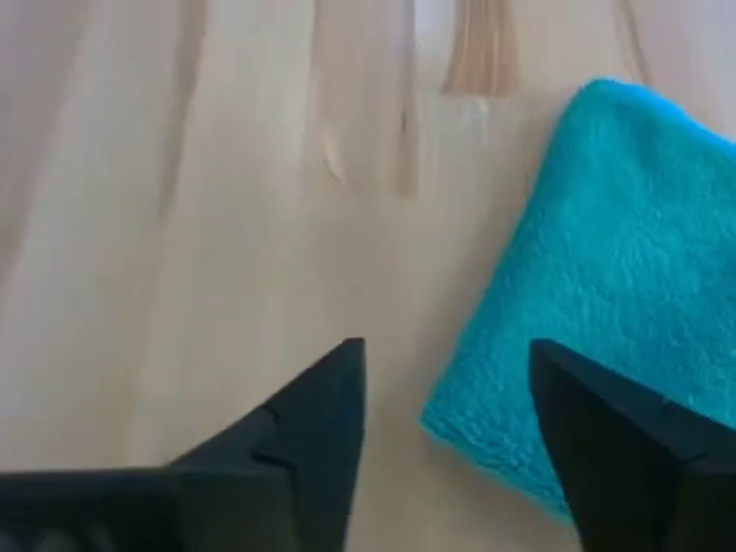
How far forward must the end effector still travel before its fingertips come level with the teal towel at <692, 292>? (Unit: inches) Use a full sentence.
Projected onto the approach axis, the distance from the fingertips to the teal towel at <692, 292> comes to 2.3 in.

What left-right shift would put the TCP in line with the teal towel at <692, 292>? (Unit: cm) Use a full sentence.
The left-right offset of the teal towel at <692, 292> with respect to the end effector is 8.4 cm to the right.

